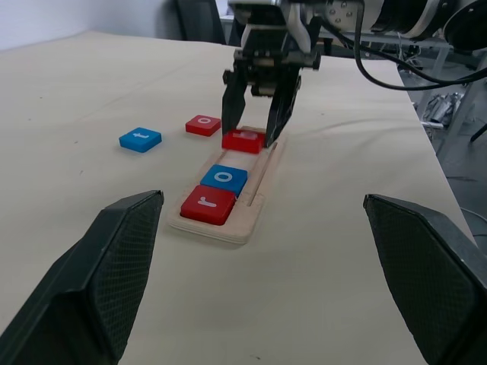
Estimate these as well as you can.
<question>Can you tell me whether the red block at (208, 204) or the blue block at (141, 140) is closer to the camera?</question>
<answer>The red block</answer>
